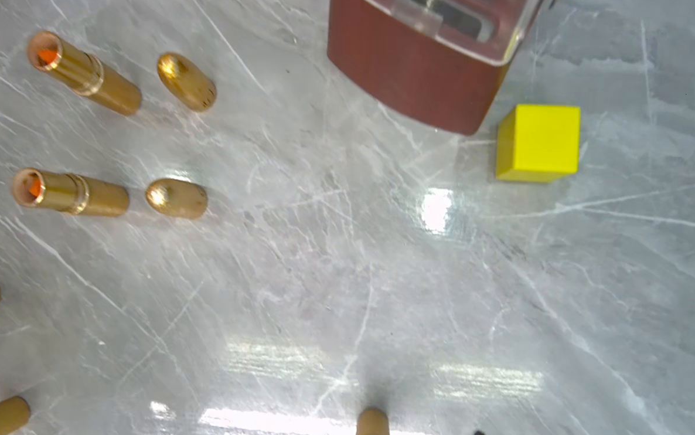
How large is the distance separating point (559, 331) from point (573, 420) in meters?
0.046

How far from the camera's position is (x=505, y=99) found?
220mm

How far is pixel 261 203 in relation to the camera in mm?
226

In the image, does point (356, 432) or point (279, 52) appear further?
point (279, 52)

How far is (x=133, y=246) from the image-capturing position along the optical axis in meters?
0.230

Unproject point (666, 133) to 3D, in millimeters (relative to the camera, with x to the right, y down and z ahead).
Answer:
(170, -41, 213)

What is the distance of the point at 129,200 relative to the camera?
23.2 cm

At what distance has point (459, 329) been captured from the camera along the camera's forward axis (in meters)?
0.214

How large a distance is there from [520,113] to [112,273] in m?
0.236

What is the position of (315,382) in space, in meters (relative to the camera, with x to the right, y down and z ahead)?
(-0.018, 0.088, 0.218)

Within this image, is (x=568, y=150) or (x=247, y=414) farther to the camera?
(x=247, y=414)

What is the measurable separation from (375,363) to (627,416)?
0.138m

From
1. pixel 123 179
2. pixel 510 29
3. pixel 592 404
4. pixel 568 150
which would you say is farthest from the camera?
pixel 123 179

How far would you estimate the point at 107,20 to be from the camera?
0.786 feet

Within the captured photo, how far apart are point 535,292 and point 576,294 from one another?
2.2 cm

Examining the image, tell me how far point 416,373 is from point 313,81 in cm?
16.4

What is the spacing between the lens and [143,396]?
0.225 m

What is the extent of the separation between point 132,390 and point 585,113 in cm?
29.4

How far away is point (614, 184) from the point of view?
213 millimetres

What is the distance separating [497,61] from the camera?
0.156 meters

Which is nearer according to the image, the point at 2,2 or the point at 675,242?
the point at 675,242

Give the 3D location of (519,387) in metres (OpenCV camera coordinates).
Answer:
(0.094, 0.087, 0.210)

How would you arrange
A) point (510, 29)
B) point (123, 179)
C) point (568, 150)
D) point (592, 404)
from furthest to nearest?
1. point (123, 179)
2. point (592, 404)
3. point (568, 150)
4. point (510, 29)
